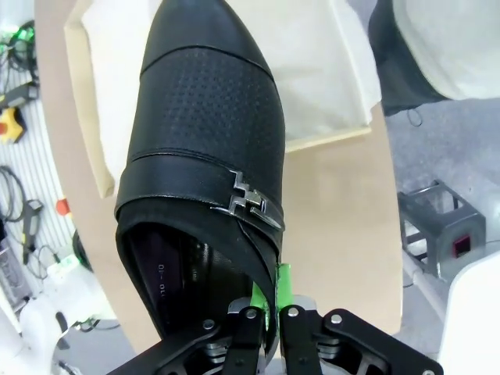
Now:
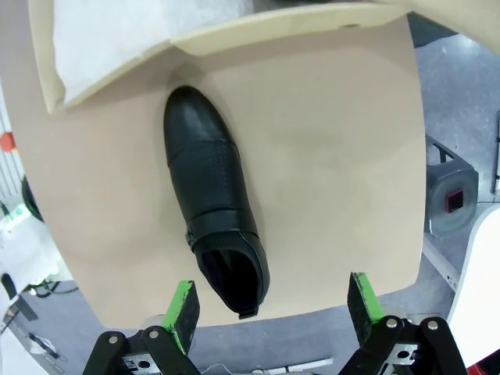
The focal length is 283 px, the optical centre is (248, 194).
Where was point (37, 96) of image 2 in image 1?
[89, 180]
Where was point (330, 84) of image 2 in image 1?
[314, 182]
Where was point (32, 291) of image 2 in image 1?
[78, 326]
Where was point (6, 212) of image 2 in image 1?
[57, 260]
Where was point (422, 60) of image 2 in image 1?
[433, 108]
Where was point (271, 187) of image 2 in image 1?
hidden
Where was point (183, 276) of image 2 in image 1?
hidden
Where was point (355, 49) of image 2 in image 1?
[335, 152]
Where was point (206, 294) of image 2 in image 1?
hidden
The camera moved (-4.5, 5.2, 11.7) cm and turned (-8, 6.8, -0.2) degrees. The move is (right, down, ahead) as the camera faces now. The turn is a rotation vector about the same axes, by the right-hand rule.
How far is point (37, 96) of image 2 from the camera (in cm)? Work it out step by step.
In image 1: (89, 180)
Lens distortion: too large to triangulate
Depth ≈ 31.3 cm
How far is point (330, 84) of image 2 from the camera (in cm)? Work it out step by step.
In image 1: (314, 182)
Lens distortion: too large to triangulate
Depth ≈ 30.6 cm
